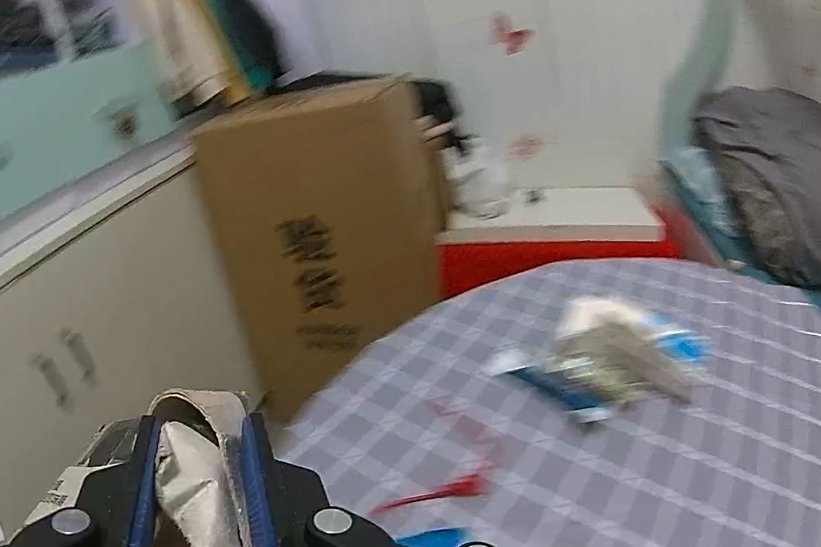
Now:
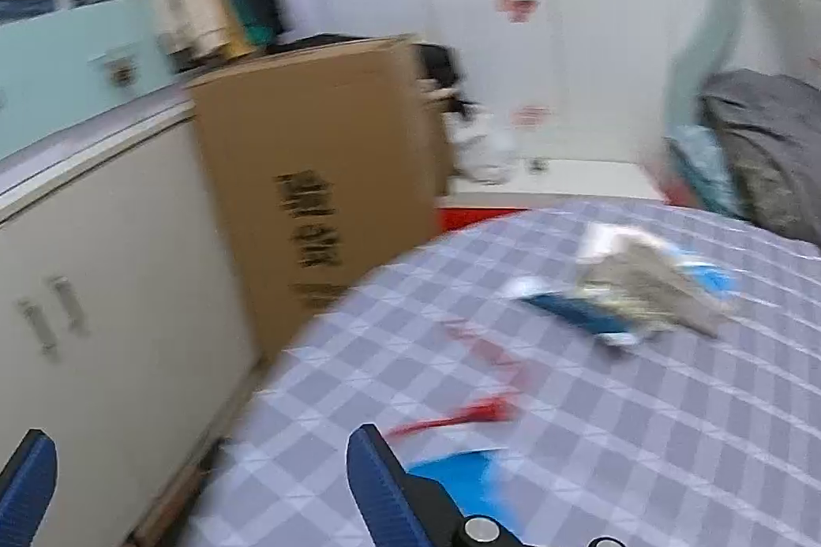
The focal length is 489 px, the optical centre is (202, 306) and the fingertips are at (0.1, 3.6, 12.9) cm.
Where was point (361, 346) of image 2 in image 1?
[354, 422]
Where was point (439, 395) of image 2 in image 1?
[423, 470]
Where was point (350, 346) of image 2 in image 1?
[344, 423]
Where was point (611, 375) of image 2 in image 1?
[581, 447]
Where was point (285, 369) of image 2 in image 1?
[286, 448]
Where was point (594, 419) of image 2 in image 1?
[561, 491]
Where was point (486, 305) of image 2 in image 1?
[471, 381]
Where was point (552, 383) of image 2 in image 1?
[526, 457]
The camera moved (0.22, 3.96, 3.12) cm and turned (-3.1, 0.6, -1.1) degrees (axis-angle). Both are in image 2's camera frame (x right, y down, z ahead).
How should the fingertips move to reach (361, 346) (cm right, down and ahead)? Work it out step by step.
In image 1: (354, 422)
Lens distortion: too large to triangulate
Estimated depth ≈ 28.7 cm
Right of the camera ≈ 9.7 cm
Down from the camera ≈ 2.4 cm
Offset = (right, down, depth) − fingertips = (9.7, 2.4, 28.7) − (0.1, 3.6, 12.9) = (9.6, -1.2, 15.8) cm
Is that point where the fingertips would close? no
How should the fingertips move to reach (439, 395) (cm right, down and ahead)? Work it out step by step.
In image 1: (423, 470)
Lens distortion: too large to triangulate
Estimated depth ≈ 23.2 cm
Right of the camera ≈ 12.5 cm
Down from the camera ≈ 4.7 cm
Offset = (right, down, depth) − fingertips = (12.5, 4.7, 23.2) − (0.1, 3.6, 12.9) = (12.4, 1.1, 10.3) cm
Is that point where the fingertips would close? no
